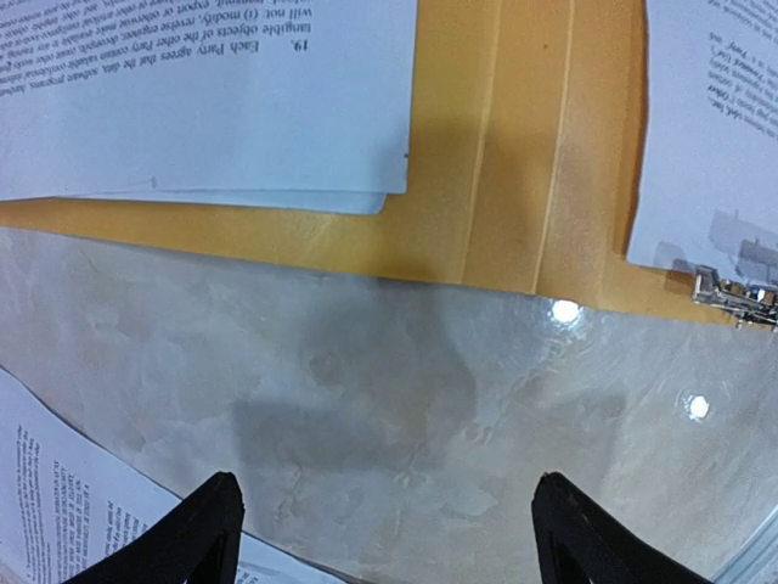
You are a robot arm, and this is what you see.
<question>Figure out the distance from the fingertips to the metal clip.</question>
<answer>About 11.3 centimeters.</answer>
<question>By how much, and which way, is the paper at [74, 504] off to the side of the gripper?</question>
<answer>14.5 centimeters to the left.</answer>
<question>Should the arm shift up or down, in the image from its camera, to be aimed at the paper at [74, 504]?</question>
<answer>Down.</answer>
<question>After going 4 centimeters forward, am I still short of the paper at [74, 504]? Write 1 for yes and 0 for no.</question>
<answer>0</answer>
